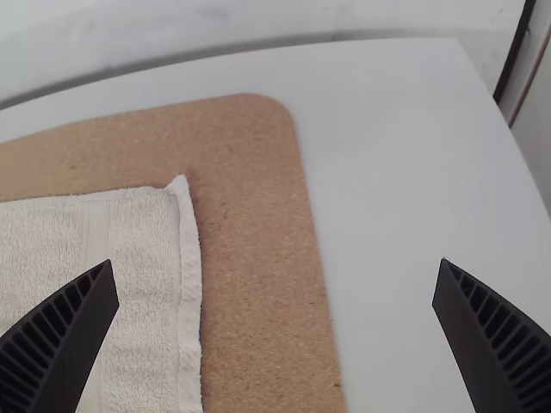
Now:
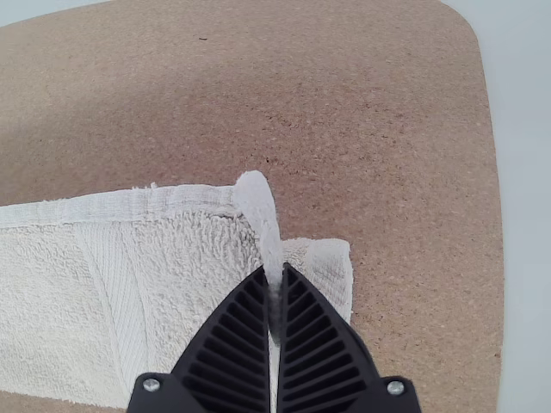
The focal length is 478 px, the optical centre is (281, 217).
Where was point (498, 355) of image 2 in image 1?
[337, 385]
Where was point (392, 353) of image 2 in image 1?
[237, 393]
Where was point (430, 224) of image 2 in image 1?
[256, 286]
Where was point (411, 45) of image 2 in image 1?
[234, 138]
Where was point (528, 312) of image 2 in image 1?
[363, 345]
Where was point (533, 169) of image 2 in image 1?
[354, 221]
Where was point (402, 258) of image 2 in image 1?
[234, 317]
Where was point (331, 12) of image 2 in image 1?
[170, 124]
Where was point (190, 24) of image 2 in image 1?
[65, 153]
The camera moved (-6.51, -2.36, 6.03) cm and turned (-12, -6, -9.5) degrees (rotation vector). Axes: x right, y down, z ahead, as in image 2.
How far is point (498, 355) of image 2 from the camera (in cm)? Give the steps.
Same point in image 1: (337, 385)
Lens distortion: too large to triangulate
Estimated depth ≈ 21.7 cm
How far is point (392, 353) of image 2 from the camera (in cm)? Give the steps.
Same point in image 1: (237, 393)
Lens distortion: too large to triangulate
Estimated depth ≈ 22.4 cm
